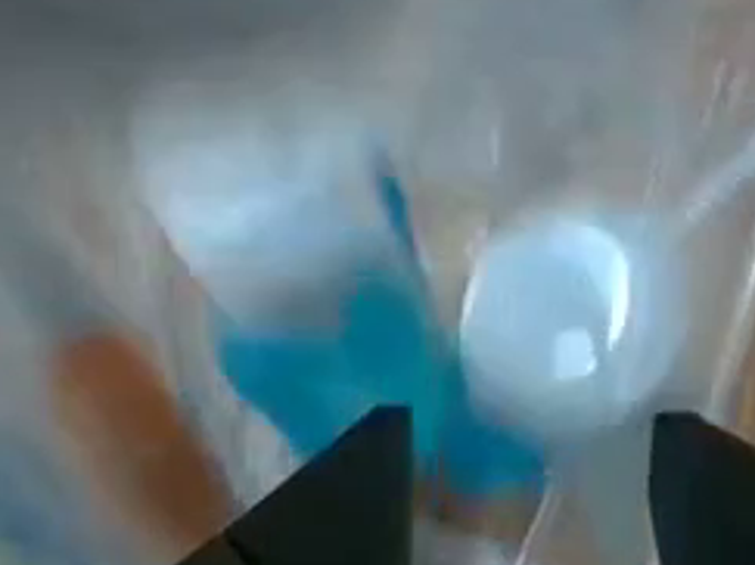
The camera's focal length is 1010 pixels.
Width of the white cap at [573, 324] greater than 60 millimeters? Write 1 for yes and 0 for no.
0
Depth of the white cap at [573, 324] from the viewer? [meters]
About 0.198 meters
